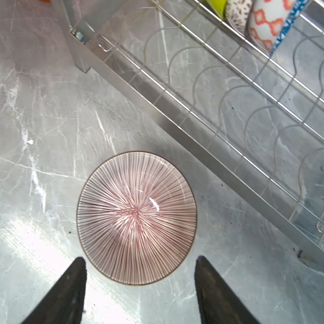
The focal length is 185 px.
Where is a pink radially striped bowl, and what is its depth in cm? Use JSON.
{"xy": [136, 217], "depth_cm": 22.4}
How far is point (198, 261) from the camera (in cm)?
9.2
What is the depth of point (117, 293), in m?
0.218
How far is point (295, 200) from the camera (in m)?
0.251
